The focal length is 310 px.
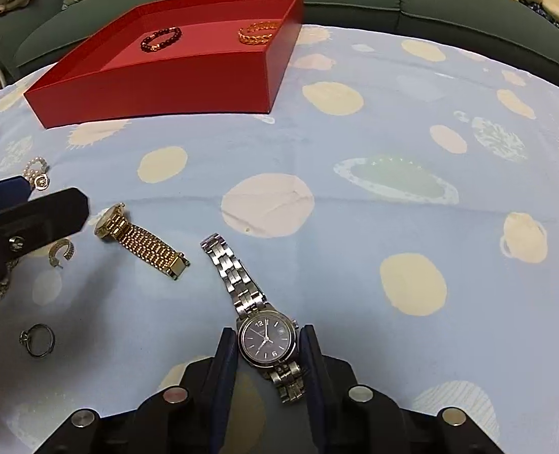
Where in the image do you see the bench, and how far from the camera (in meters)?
(419, 179), 0.170 meters

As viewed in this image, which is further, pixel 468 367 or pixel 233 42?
pixel 233 42

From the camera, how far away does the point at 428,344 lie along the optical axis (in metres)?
0.12

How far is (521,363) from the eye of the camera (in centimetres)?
10.4

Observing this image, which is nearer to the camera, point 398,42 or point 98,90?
point 98,90

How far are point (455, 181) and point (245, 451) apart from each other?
0.18 m

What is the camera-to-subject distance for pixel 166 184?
0.18 m

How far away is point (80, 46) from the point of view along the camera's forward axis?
0.26 m

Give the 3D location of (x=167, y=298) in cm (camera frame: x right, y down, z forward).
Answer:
(-5.2, 3.3, 13.7)

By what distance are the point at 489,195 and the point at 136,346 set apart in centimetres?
21.4

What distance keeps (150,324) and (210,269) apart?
39 mm

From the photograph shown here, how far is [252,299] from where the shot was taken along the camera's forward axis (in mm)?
129

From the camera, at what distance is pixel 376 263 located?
141 mm

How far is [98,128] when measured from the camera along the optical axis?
0.23 meters

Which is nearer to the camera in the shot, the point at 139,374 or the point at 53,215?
the point at 53,215

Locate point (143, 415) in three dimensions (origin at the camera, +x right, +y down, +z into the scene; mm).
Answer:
(-33, 45, 60)

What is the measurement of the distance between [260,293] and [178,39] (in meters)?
0.36

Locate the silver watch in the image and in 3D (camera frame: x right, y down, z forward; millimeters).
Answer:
[267, 334], at (-5, 41, 115)

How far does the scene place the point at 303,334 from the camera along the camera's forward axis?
0.361ft
